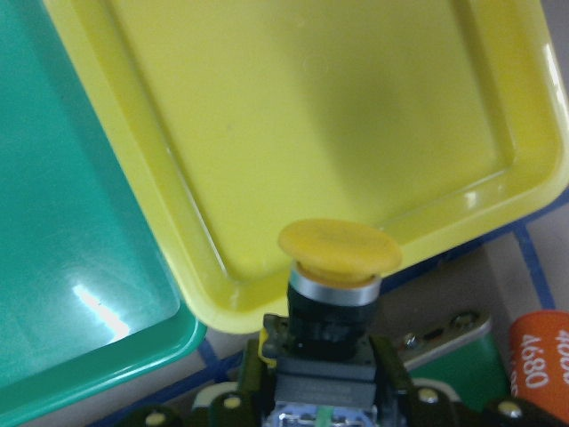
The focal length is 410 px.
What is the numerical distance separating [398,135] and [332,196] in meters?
0.060

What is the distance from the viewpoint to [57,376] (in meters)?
0.276

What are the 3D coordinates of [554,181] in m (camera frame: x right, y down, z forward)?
(0.169, -0.021, 0.260)

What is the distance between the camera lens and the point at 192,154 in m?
0.270

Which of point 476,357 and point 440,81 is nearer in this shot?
point 476,357

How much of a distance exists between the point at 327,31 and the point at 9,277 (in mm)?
263

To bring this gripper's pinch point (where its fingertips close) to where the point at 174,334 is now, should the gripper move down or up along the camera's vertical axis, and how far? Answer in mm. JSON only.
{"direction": "down", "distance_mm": 22}

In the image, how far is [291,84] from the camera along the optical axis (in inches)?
10.51

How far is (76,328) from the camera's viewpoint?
0.924 ft

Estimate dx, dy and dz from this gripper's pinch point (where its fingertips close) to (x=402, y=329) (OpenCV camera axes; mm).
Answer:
(72, 26, 139)

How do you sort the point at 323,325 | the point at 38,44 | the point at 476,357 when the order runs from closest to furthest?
1. the point at 323,325
2. the point at 476,357
3. the point at 38,44

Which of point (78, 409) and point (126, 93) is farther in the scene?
point (78, 409)

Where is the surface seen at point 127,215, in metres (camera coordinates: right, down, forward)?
(-0.105, 0.001, 0.273)

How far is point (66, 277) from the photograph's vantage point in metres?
0.276

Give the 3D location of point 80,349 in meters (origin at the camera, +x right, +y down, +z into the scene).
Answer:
(-0.142, 0.093, 0.284)

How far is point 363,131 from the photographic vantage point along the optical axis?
0.275m

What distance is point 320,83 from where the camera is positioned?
268 millimetres

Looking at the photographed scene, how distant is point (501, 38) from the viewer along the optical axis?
0.258 m

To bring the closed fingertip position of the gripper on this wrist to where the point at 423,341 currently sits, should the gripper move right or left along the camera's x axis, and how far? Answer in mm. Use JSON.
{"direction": "right", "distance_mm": 66}

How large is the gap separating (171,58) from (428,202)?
195 millimetres

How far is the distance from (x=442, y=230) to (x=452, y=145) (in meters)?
0.062

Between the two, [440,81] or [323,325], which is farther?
[440,81]

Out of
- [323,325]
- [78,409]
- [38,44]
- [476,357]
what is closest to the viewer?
[323,325]

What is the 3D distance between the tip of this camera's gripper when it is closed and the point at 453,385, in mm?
116

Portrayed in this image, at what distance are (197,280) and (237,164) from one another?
7.9 centimetres

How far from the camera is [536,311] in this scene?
278 millimetres

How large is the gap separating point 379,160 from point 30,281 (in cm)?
24.7
